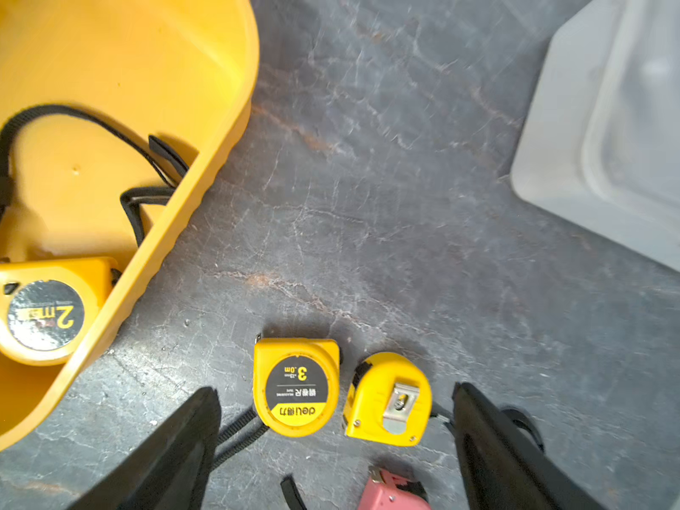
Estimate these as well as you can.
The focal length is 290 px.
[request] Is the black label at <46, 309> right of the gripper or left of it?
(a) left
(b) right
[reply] (a)
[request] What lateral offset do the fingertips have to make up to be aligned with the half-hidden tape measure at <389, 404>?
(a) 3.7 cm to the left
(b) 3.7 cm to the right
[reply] (b)
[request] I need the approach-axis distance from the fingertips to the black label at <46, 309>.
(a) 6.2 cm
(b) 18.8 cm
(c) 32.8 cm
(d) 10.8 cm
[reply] (a)
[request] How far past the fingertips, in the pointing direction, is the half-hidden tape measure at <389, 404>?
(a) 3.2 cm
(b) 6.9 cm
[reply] (b)
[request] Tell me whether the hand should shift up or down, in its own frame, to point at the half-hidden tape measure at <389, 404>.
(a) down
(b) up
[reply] (a)
